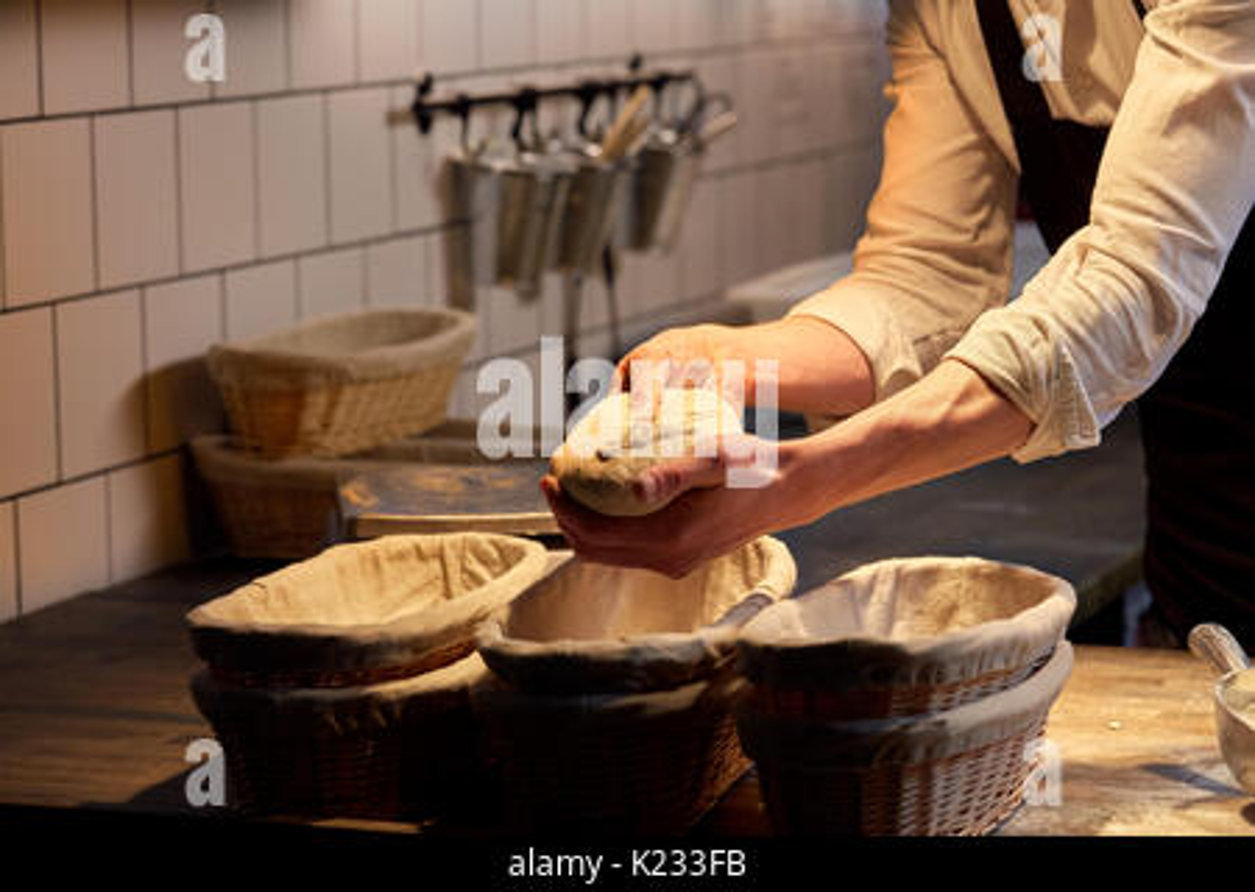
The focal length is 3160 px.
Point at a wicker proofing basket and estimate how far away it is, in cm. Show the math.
Position in the image: (363, 611)
Edge pixels: (196, 650), (548, 564)
Size in the image = √((548 − 196)² + (650 − 564)²) = 362 px
Actual size ≈ 23.3 cm
Depth = focal length × actual size ÷ size in the image = 3160 × 23.3 ÷ 362 = 203.4 cm
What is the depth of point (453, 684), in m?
2.00
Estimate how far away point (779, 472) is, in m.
1.97
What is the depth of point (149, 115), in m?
2.95
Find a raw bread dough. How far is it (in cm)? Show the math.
Position in the image: (637, 444)
Edge pixels: (561, 483), (726, 402)
Size in the image = √((726 − 561)² + (483 − 402)²) = 184 px
Actual size ≈ 11.3 cm
Depth = focal length × actual size ÷ size in the image = 3160 × 11.3 ÷ 184 = 194.1 cm
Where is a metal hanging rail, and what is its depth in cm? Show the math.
Position in the image: (531, 96)
Edge pixels: (389, 112), (695, 76)
Size in the image = √((695 − 389)² + (112 − 76)²) = 308 px
Actual size ≈ 32.8 cm
Depth = focal length × actual size ÷ size in the image = 3160 × 32.8 ÷ 308 = 336.5 cm
